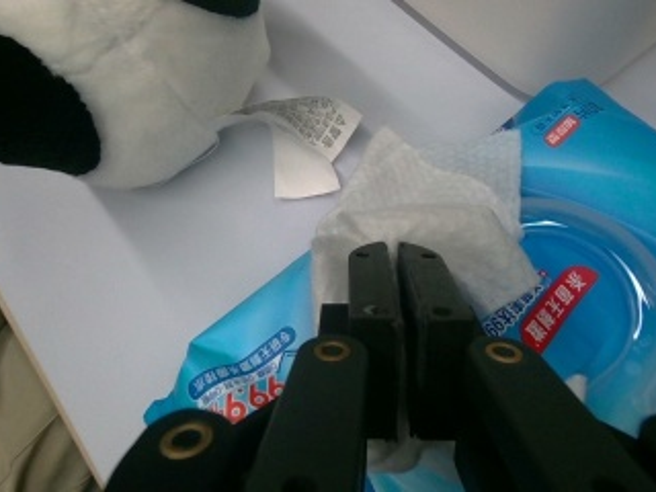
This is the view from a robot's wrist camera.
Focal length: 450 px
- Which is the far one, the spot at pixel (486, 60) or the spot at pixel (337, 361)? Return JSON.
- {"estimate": "spot at pixel (486, 60)"}
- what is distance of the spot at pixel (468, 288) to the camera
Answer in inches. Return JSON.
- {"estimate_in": 4.7}
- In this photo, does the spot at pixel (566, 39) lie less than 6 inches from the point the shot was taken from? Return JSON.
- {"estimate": false}
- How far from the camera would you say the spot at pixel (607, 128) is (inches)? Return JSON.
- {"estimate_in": 5.7}
